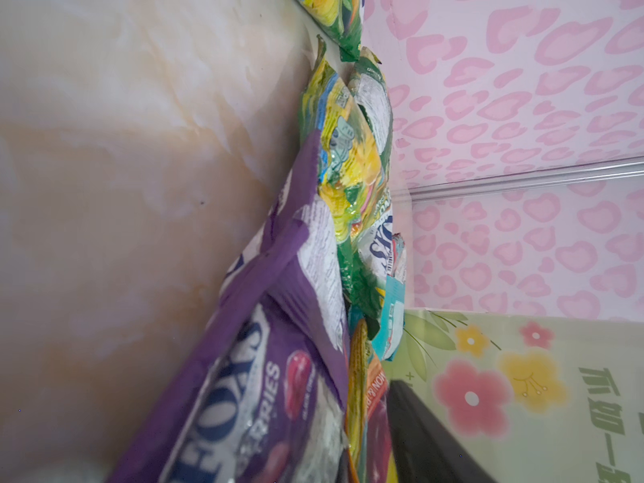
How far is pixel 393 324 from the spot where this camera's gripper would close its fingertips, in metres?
0.198

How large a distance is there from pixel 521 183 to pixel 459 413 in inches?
25.97

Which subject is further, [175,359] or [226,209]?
[226,209]

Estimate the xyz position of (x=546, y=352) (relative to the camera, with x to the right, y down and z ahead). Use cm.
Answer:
(20.7, 9.7, 27.1)

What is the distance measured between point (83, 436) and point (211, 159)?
8.7cm

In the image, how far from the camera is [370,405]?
14.0 centimetres

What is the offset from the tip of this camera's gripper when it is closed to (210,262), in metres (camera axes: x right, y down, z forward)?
(-0.034, -0.043, 0.006)

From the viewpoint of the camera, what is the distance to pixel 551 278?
0.708m

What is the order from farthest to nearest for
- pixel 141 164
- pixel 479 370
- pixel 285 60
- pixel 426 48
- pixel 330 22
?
pixel 426 48
pixel 479 370
pixel 330 22
pixel 285 60
pixel 141 164

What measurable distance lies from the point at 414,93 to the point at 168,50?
1.542 feet

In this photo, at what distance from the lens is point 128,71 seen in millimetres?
75

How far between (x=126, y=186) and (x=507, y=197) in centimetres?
89.3

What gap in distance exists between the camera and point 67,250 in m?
0.059

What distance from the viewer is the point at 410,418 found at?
0.246 feet

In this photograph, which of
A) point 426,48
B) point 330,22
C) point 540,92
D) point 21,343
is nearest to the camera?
point 21,343

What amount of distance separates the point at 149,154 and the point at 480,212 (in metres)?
0.862

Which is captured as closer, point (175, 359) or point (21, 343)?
point (21, 343)

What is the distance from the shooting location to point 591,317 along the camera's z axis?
670 millimetres

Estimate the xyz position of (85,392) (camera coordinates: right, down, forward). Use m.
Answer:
(-0.058, 0.035, 0.062)

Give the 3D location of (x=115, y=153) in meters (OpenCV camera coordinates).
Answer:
(-0.058, -0.023, 0.070)

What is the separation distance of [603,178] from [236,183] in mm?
907

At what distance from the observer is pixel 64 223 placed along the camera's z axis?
2.32 inches

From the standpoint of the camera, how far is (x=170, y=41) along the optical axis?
0.289 ft

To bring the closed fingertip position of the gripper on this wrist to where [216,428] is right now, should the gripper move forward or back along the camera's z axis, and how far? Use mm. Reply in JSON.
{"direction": "back", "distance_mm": 43}

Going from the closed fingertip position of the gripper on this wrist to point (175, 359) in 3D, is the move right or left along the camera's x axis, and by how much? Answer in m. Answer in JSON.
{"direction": "left", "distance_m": 0.039}

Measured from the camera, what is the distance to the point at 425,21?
13.97 inches
